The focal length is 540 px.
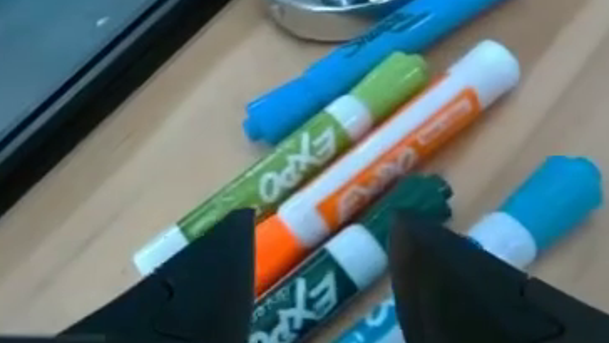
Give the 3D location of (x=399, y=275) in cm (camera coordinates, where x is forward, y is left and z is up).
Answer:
(10.0, -1.7, -1.9)

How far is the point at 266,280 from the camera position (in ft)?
0.55

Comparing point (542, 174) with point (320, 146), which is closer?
point (542, 174)

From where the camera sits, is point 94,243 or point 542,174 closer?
point 542,174

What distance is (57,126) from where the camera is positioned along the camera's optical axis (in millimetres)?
236

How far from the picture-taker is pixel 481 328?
0.07m

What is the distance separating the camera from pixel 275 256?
167mm

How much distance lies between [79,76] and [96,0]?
191.0 centimetres

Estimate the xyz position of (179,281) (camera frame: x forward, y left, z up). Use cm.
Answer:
(7.3, 1.7, -1.5)

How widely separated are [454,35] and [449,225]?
0.265 feet

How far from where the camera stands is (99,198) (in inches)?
8.63

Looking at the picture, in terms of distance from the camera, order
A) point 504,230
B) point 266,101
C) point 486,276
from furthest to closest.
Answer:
point 266,101
point 504,230
point 486,276

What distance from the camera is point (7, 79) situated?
1823 mm

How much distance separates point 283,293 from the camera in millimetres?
157

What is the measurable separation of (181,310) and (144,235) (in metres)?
0.14

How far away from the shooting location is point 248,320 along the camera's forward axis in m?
0.10

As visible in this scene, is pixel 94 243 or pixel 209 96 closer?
pixel 94 243

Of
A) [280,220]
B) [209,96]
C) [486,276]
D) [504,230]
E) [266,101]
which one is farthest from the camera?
[209,96]

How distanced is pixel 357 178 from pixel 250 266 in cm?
8.6

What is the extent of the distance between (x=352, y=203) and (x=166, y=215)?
7.5cm

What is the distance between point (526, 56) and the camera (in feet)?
0.65

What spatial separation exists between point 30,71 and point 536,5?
192.7 centimetres

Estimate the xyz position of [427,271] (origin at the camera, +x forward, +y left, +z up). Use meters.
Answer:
(0.085, -0.019, -0.015)
